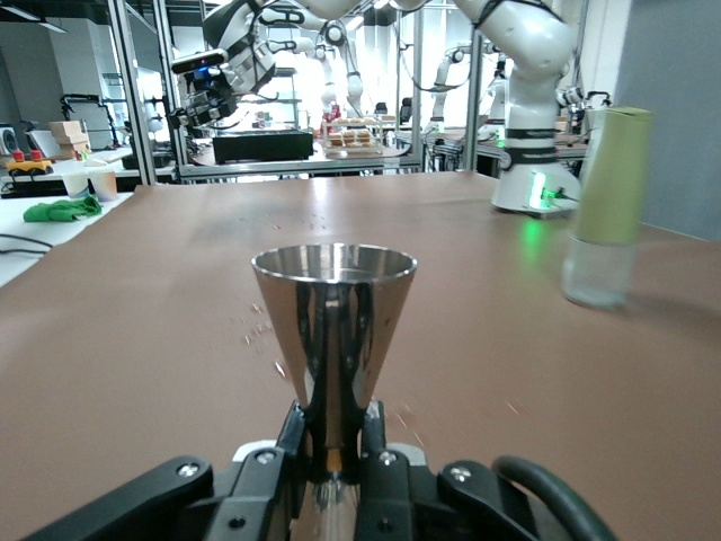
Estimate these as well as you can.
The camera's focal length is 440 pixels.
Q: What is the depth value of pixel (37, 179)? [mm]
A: 1863 millimetres.
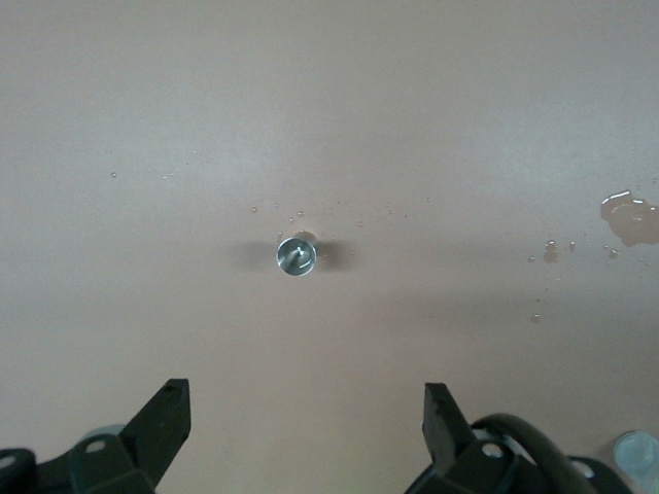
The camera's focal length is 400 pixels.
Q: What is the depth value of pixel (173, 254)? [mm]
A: 601 millimetres.
